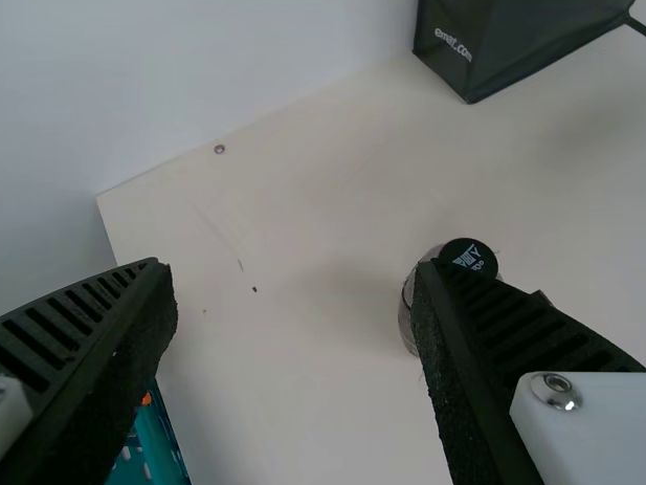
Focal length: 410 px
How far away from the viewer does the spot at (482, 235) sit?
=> 455 millimeters
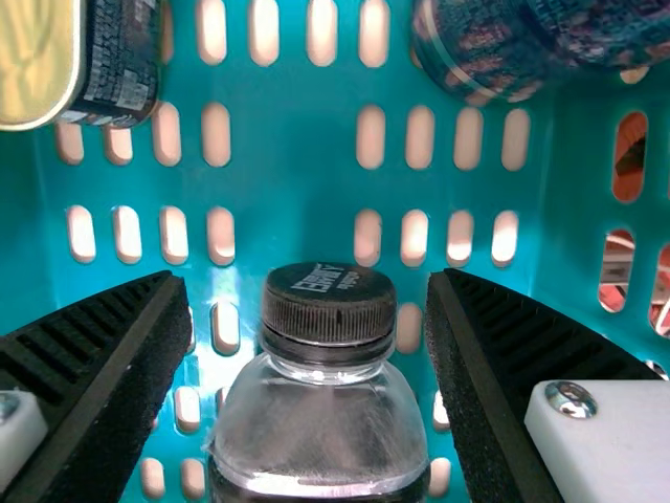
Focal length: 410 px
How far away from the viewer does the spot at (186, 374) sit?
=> 169 millimeters
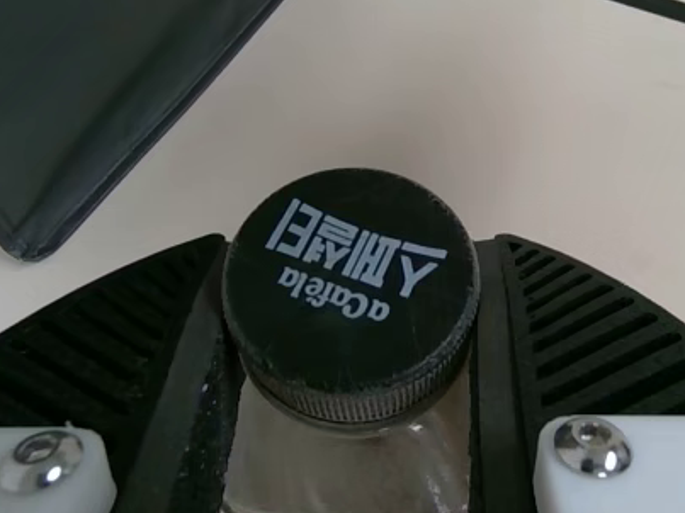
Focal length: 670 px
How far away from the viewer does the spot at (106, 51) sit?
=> 287 millimeters
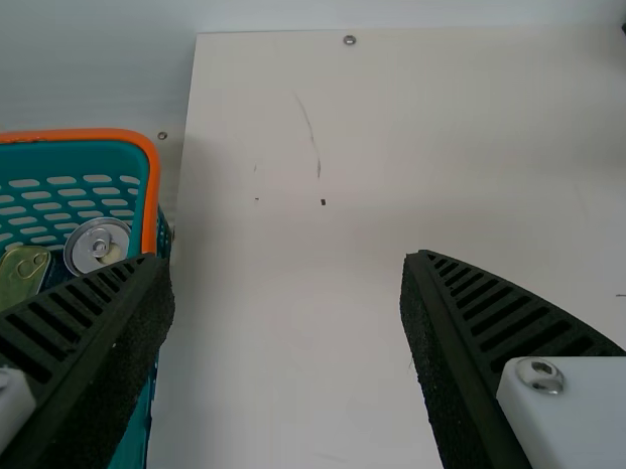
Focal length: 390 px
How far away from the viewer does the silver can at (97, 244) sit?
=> 313 millimeters
